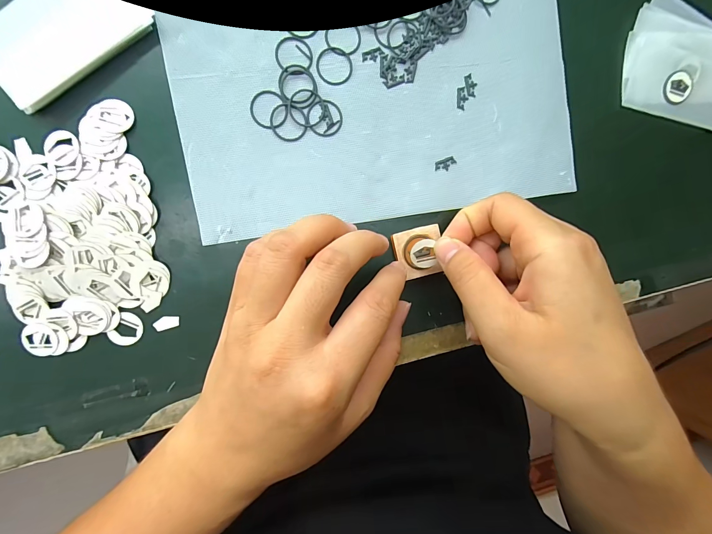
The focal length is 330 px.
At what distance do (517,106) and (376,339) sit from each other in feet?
0.565

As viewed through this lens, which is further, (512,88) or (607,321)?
(512,88)

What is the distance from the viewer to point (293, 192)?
7.63 inches

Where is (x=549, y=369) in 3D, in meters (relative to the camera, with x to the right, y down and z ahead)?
(0.082, 0.043, 0.139)

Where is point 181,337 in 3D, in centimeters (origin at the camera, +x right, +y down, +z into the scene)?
(-9.9, 4.0, 18.7)

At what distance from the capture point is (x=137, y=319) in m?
0.183

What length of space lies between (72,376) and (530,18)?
13.37 inches

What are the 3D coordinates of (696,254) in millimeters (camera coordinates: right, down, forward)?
(243, -9, 234)

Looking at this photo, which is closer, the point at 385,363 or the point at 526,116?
the point at 385,363

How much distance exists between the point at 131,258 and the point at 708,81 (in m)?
0.377

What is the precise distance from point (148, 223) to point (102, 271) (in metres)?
0.033

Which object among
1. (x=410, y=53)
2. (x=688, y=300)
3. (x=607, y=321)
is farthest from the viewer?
(x=688, y=300)

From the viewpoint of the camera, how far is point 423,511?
21.8 centimetres

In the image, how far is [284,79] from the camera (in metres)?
0.185

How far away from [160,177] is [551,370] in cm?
21.4

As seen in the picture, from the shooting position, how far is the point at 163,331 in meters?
0.186

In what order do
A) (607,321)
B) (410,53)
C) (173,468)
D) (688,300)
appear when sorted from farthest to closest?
(688,300)
(410,53)
(173,468)
(607,321)

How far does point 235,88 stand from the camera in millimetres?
183

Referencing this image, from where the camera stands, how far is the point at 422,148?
0.658 feet

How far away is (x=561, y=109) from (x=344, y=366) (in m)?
0.211

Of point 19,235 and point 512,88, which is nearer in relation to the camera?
point 19,235

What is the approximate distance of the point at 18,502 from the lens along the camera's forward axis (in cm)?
60.5

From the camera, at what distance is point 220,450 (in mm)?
152
